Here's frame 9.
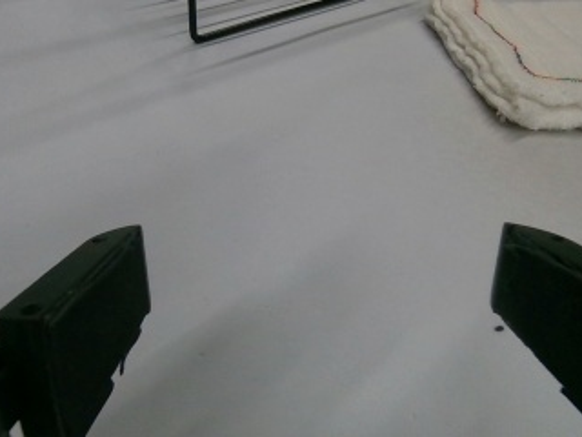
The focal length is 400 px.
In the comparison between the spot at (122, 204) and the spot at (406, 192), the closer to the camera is the spot at (122, 204).
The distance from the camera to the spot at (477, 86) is 0.250 m.
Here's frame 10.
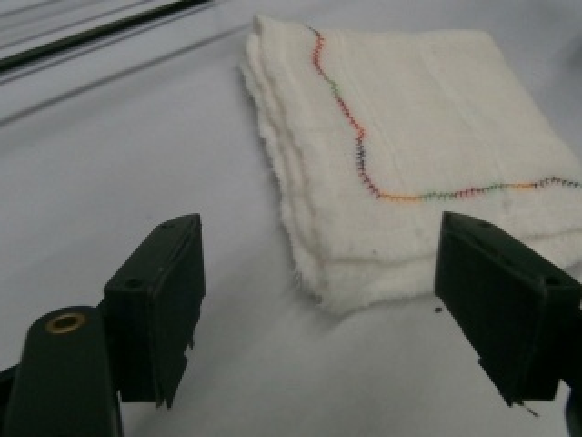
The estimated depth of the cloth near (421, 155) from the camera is 0.168 m.
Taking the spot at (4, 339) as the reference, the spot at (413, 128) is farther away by 0.061 m.
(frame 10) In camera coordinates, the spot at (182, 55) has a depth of 0.189 m.
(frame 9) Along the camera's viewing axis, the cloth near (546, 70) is 0.254 m out.
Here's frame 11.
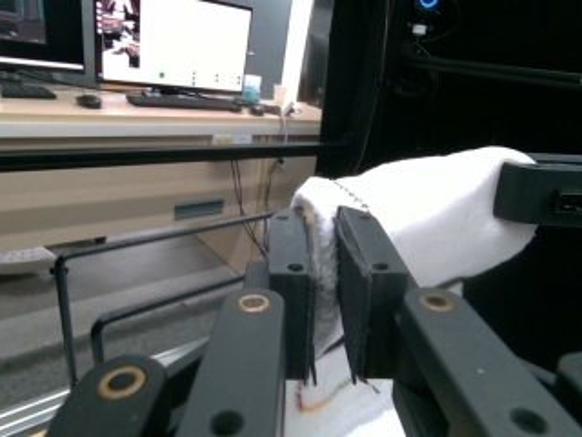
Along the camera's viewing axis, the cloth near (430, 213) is 0.150 m out.
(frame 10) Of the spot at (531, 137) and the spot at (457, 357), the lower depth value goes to the spot at (457, 357).
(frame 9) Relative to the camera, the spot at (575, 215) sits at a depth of 0.201 m.
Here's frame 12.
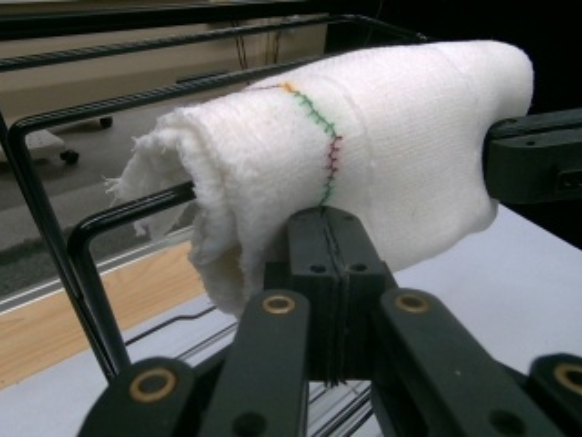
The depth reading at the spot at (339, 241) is 0.090 m.
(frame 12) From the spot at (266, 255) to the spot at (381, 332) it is 0.049 m.
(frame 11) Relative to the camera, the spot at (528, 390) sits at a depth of 0.050 m.
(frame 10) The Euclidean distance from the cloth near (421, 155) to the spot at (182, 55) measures 0.121 m.
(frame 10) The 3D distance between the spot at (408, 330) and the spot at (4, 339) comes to 0.132 m.
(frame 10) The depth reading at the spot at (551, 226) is 0.166 m.
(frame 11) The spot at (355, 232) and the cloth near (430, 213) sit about 0.068 m from each other.
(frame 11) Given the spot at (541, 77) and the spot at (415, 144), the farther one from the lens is the spot at (415, 144).
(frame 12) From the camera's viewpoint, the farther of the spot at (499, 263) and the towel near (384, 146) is the spot at (499, 263).
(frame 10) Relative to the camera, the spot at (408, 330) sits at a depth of 0.146 m.
